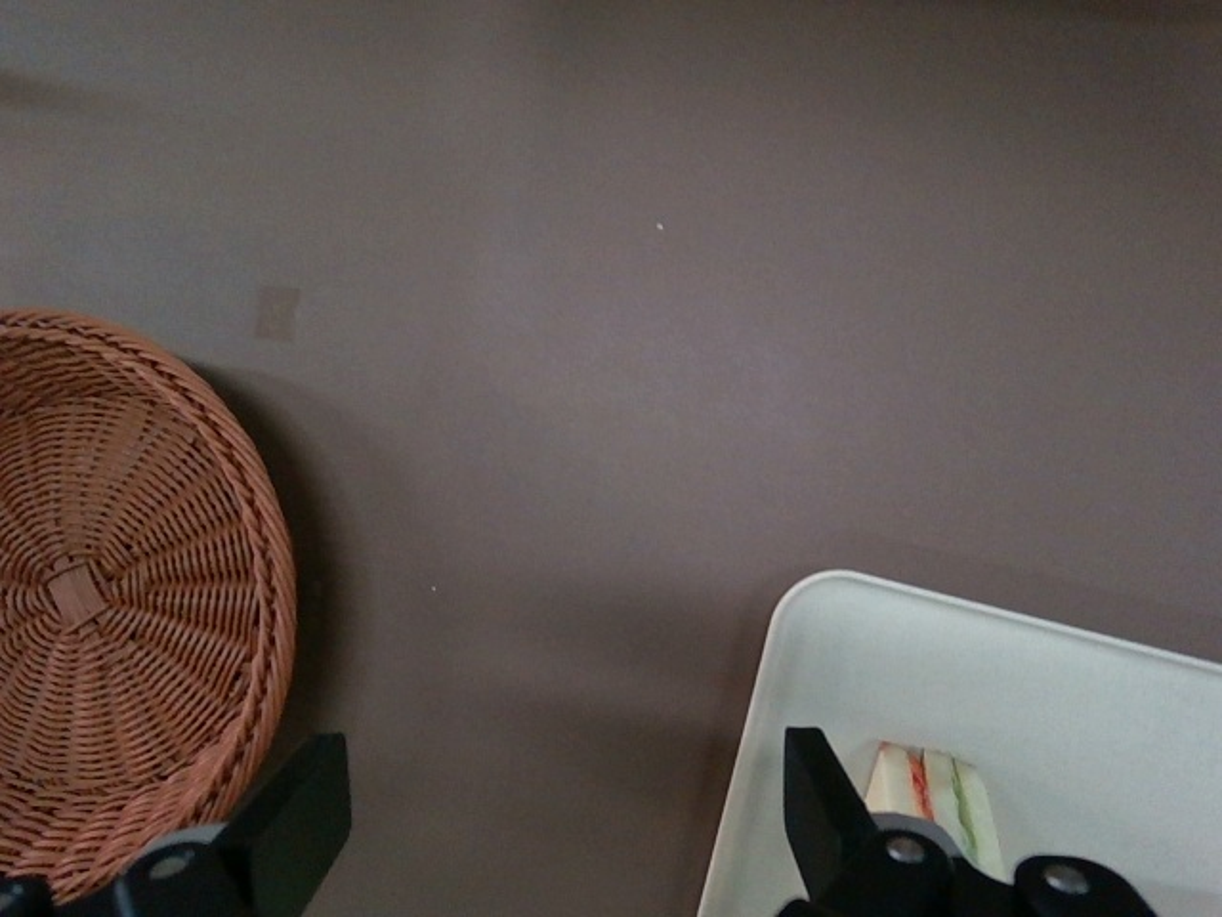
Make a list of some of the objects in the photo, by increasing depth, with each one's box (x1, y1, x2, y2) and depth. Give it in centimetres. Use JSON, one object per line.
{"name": "white plastic tray", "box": [699, 571, 1222, 917], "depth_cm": 34.4}
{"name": "brown wicker basket", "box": [0, 311, 294, 900], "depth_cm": 39.8}

